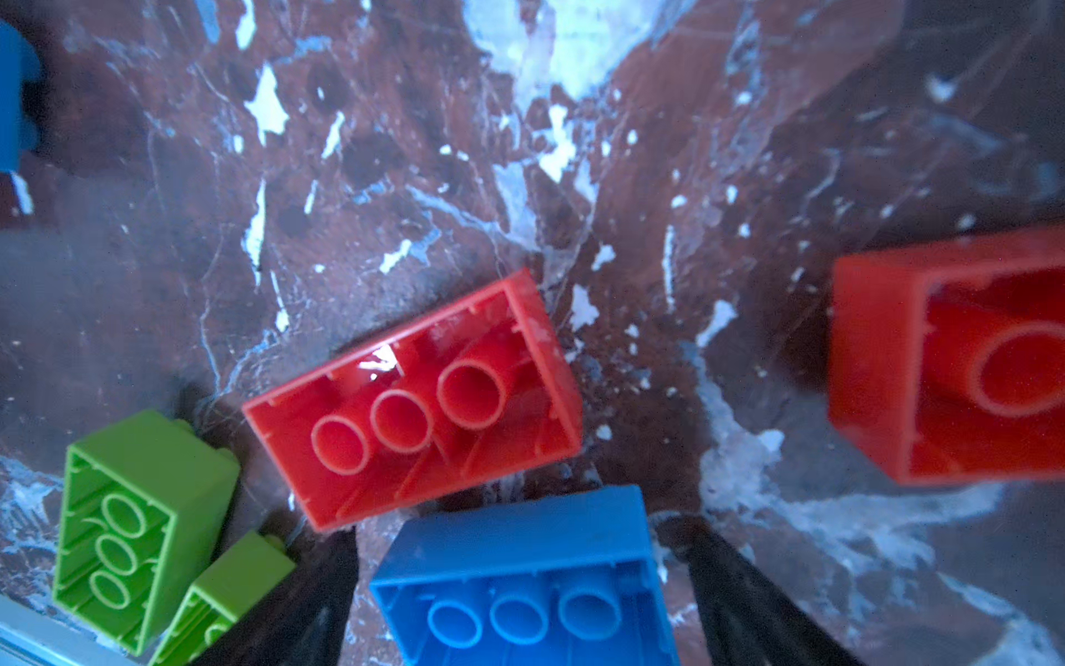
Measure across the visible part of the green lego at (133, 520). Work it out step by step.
Real span: about 6.7 cm
Edge pixels: (96, 628), (168, 420)
Span in pixels = sqrt((168 - 96)^2 + (628 - 420)^2) = 220 px
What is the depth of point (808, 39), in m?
0.06
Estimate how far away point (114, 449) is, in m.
0.10
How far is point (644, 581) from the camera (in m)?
0.08
